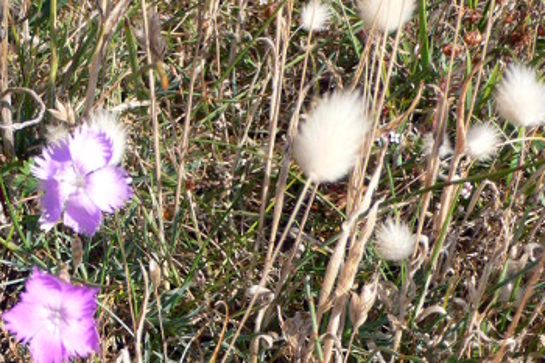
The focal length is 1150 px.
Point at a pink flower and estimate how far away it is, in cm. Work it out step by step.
Pixel: (83, 178)
Endpoints: (50, 228), (106, 126)
Apparent span = √((106 − 50)² + (228 − 126)²) = 116 px
True span ≈ 3.1 cm
Distance = focal length × true span / apparent span = 1150 × 3.1 / 116 = 30.7 cm
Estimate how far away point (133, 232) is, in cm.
35.4
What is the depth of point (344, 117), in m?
0.257
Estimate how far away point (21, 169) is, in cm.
35.1
